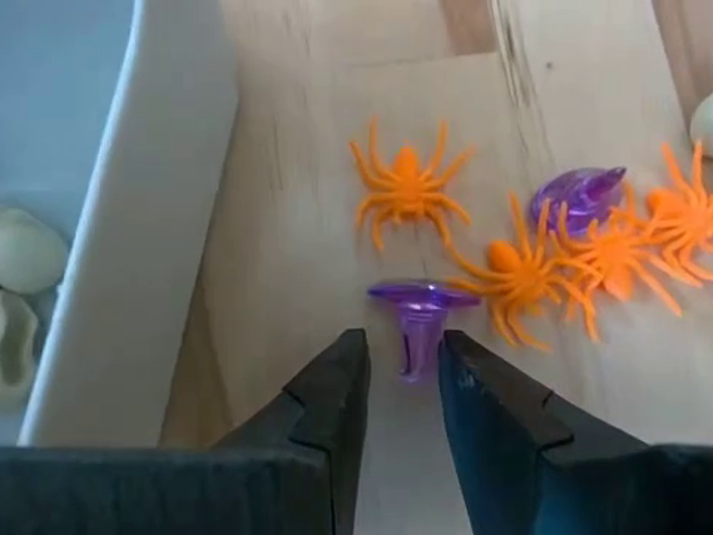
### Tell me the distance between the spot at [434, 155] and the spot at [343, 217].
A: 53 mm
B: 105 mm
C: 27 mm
C

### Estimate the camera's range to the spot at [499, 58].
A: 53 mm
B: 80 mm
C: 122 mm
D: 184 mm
C

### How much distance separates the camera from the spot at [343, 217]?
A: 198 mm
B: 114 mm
B

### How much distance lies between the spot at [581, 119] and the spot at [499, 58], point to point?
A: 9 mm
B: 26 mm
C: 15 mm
B

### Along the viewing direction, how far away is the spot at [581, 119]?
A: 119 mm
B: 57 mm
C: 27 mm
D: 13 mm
A

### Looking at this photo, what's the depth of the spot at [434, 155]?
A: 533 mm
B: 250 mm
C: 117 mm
C

